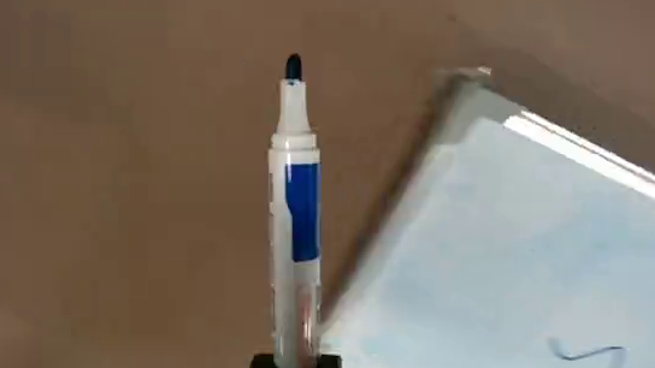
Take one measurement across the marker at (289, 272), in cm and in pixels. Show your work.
True size ~ 1.3 cm
Edge pixels: (272, 272), (319, 272)
Size in pixels = 319 - 272 = 47 px
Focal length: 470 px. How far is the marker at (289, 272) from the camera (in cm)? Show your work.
Distance from the camera = focal length * true size / size in pixels = 470 * 1.3 / 47 = 13.0 cm
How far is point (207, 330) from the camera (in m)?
0.425
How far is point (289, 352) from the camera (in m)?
0.138
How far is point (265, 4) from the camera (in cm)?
29.3
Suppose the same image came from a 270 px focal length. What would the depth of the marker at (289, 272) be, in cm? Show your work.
Distance from the camera = focal length * true size / size in pixels = 270 * 1.3 / 47 = 7.5 cm
